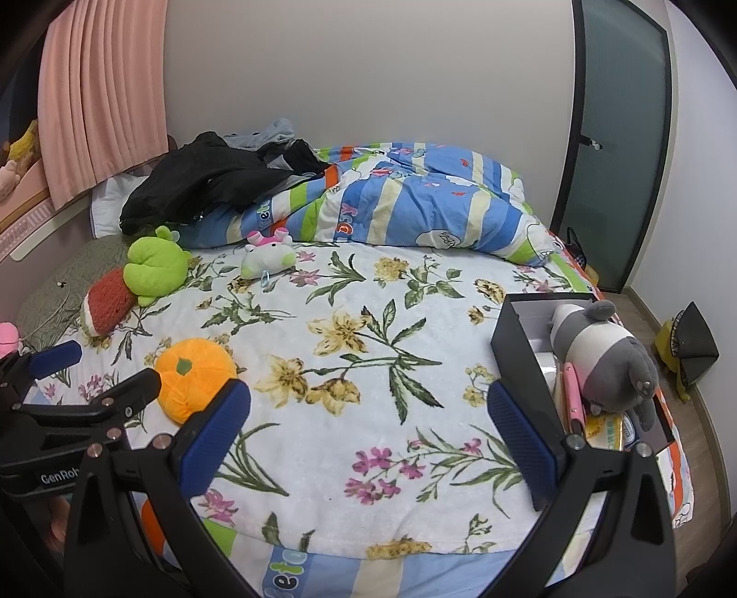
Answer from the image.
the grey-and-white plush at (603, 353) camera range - 0.262 m
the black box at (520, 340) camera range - 0.365 m
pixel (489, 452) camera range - 0.321 m
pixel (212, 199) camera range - 0.652 m
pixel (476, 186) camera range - 0.911 m
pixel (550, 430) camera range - 0.076 m
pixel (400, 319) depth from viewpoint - 0.542 m
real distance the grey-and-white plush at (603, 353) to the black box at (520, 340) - 0.129 m
